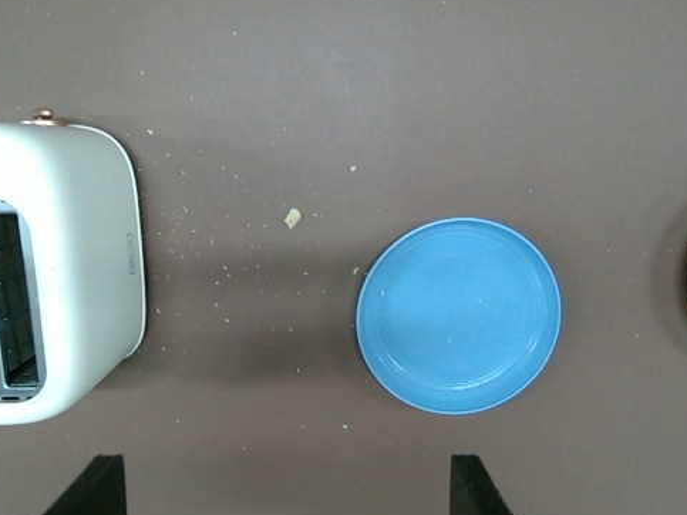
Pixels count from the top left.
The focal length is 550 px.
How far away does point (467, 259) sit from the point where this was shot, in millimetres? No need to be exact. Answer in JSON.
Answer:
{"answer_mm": 544}
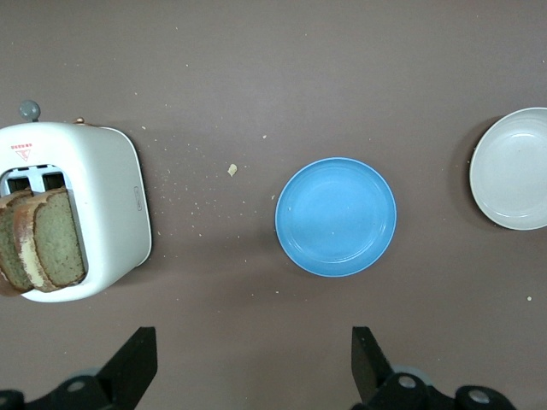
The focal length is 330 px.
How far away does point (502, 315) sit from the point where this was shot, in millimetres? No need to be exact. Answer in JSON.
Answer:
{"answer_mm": 598}
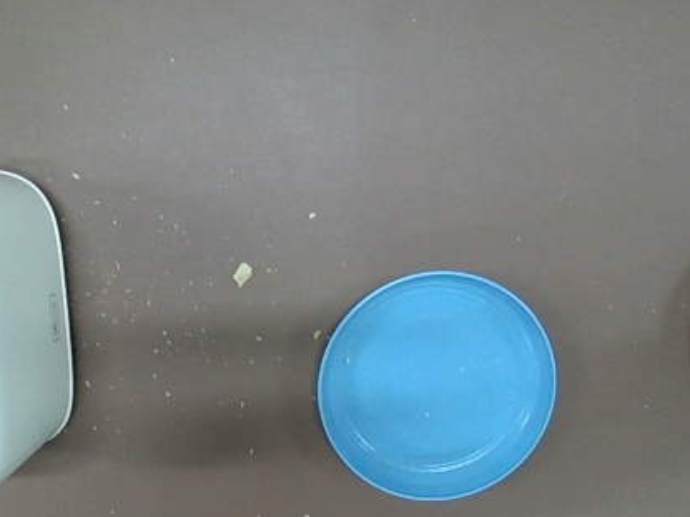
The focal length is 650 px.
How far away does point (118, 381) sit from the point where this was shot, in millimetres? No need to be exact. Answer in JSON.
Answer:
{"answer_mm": 537}
